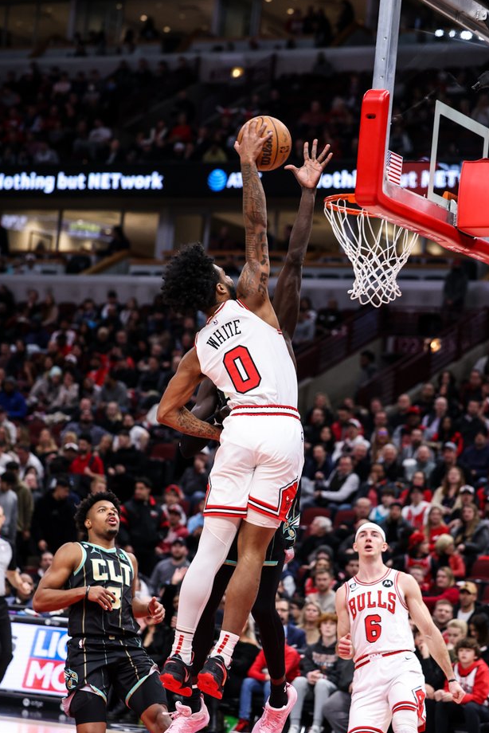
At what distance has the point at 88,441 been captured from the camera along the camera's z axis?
63.5ft

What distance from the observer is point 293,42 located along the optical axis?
99.2 feet

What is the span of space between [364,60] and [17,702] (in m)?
19.0

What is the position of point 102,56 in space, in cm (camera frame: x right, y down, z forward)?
(-385, -837, 3314)

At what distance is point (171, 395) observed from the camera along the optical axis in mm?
6325

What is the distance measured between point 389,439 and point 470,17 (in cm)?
961

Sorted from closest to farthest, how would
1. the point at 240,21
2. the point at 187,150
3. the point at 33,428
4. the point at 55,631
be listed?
the point at 55,631 < the point at 33,428 < the point at 187,150 < the point at 240,21

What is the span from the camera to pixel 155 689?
7286 mm

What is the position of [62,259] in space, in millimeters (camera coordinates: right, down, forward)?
(-4560, -2683, 30617)

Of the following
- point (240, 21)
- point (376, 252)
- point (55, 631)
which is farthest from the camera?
point (240, 21)

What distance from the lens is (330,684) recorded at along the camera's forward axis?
12.3m

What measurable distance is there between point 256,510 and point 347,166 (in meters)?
18.7

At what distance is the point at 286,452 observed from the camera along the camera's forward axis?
20.0 feet

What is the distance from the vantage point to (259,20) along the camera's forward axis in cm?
3356

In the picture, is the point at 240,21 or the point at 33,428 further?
the point at 240,21

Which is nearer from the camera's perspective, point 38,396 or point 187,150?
point 38,396

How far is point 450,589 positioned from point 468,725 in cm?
170

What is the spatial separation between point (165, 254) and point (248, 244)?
23.8 metres

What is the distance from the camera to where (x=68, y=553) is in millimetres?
7440

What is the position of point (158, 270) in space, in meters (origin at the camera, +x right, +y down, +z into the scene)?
(-2.00, -2.22, 28.29)

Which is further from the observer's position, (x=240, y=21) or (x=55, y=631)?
(x=240, y=21)

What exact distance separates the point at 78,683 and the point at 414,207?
3.49m

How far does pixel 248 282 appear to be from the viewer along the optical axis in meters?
6.24
